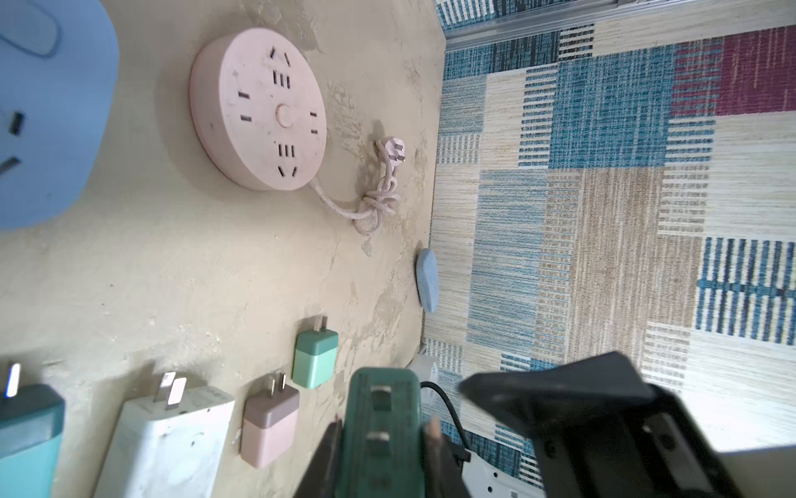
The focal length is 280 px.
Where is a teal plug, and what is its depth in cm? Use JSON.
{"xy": [316, 343], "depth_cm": 27.6}
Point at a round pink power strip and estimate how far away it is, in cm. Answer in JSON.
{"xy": [258, 113], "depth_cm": 17.9}
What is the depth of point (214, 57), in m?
0.161
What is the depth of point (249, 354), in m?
0.229
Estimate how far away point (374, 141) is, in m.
0.379
